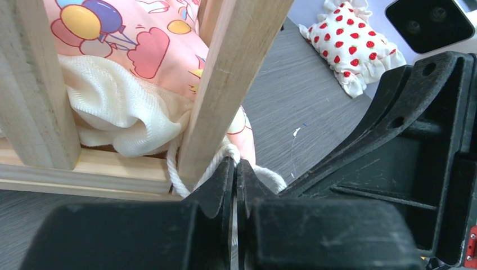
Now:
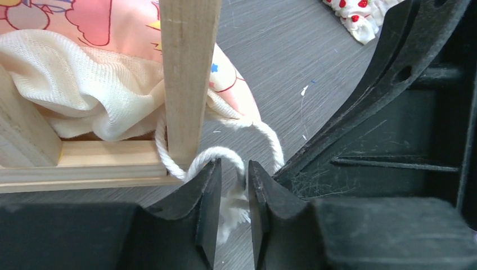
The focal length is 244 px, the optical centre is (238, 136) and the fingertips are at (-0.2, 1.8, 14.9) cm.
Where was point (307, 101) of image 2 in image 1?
[298, 142]
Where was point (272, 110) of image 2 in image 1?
[265, 146]
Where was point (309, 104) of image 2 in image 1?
[299, 145]
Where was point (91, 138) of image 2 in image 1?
[106, 149]
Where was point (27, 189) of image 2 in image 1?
[31, 188]
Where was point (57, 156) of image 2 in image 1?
[75, 161]
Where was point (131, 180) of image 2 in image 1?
[133, 194]
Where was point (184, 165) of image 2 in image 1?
[189, 186]
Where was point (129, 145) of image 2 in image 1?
[141, 161]
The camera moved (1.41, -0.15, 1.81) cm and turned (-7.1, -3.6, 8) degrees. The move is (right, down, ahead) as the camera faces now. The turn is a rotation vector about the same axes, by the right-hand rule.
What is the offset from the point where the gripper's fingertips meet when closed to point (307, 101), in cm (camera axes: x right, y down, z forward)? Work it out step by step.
Same point in image 1: (298, 142)
Lens distortion: small
With the camera's turn undone = (298, 142) rotated by (7.1, 3.6, -8) degrees = (313, 102)
Disparity in x = 313 - 307 = 6 px, too small to triangulate
Estimated depth ≈ 37.9 cm
Right of the camera = (x - centre x) × depth / focal length = (307 - 238) × 37.9 / 244 = 10.7 cm
Down from the camera = (y - centre y) × depth / focal length = (101 - 136) × 37.9 / 244 = -5.4 cm
Offset = (right, down, depth) - fingertips = (10.7, -5.4, 37.9) - (-0.2, 1.8, 14.9) = (10.9, -7.2, 23.0) cm
Between the fingers? no
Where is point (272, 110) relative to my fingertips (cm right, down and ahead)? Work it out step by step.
Same point in image 1: (265, 146)
Lens distortion: small
With the camera's turn undone = (265, 146) rotated by (7.1, 3.6, -8) degrees = (280, 111)
Disparity in x = 280 - 272 = 8 px, too small to triangulate
Estimated depth ≈ 35.4 cm
Right of the camera = (x - centre x) × depth / focal length = (272 - 238) × 35.4 / 244 = 4.9 cm
Down from the camera = (y - centre y) × depth / focal length = (110 - 136) × 35.4 / 244 = -3.8 cm
Offset = (right, down, depth) - fingertips = (4.9, -3.8, 35.4) - (-0.2, 1.8, 14.9) = (5.1, -5.6, 20.5) cm
Between the fingers? no
